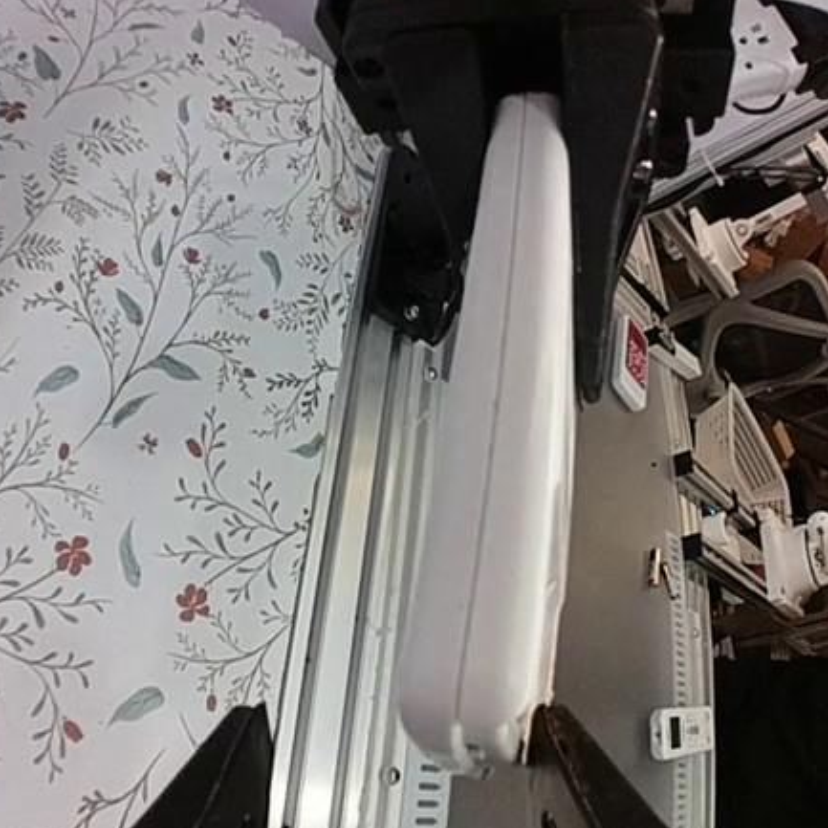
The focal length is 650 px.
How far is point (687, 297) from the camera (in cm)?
160.2
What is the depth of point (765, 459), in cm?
123.7
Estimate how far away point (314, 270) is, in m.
0.434
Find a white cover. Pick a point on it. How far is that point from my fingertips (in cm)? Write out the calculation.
Where the fingertips would meet: pixel (399, 739), depth: about 9.3 cm
White cover: pixel (477, 653), depth: about 6.5 cm
Ahead = object depth - fingertip depth = 6.5 - 9.3 = -2.8 cm
Right of the fingertips: about 0.8 cm
Down from the fingertips: about -2.6 cm
Straight-line distance = sqrt(ahead^2 + right^2 + down^2) = sqrt((-2.8)^2 + 0.8^2 + (-2.6)^2) = 3.9 cm
